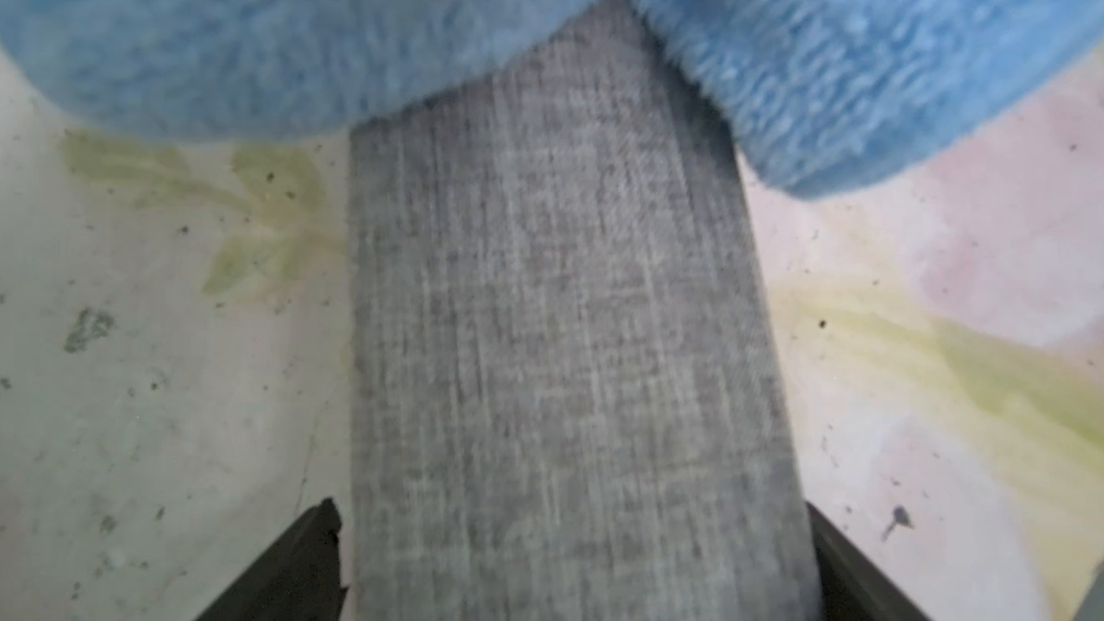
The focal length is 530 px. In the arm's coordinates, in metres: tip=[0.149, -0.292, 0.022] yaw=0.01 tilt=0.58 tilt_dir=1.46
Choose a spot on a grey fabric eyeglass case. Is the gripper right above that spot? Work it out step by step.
Grey fabric eyeglass case: at (551, 309)
Going straight down, the gripper lands at: (561, 538)
Offset right in the picture ~ -0.004 m
Offset up in the picture ~ 0.039 m
Picture right, in the arm's axes = (cos(yaw), sin(yaw)) = (cos(0.01), sin(0.01)) = (1.000, 0.010)
Picture up, in the arm's axes = (-sin(yaw), cos(yaw)) = (-0.010, 1.000)
Move = offset right * picture right + offset up * picture up = -0.004 * (1.000, 0.010) + 0.039 * (-0.010, 1.000) = (-0.004, 0.039) m
Target = tip + move = (0.149, -0.292) + (-0.004, 0.039) = (0.145, -0.253) m
Length of the move = sqrt((-0.004)**2 + 0.039**2) = 0.039 m
Lined up (within 0.02 m)? 0.039 >= 0.02, so no
